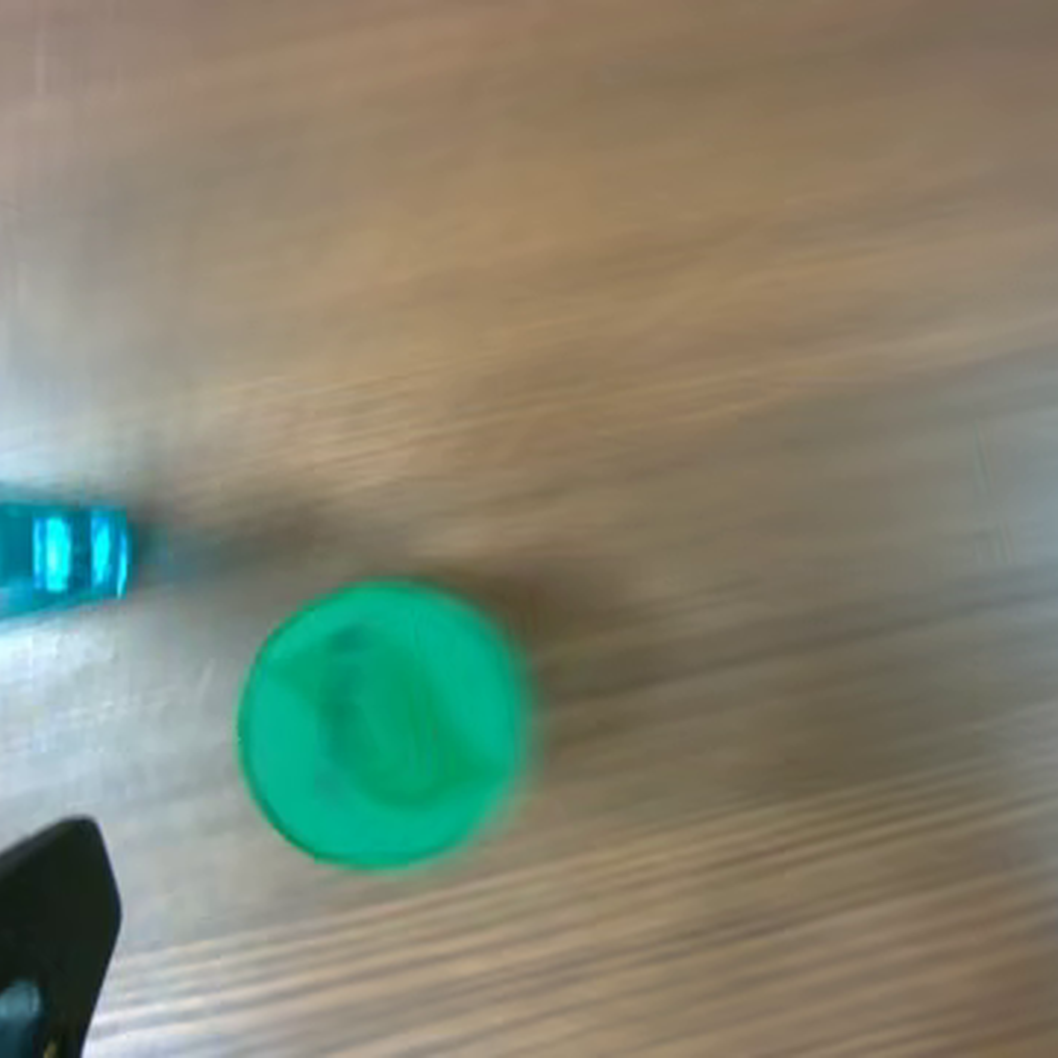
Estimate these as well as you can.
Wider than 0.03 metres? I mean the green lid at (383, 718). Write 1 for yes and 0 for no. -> 1
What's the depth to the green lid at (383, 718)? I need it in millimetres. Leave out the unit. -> 210
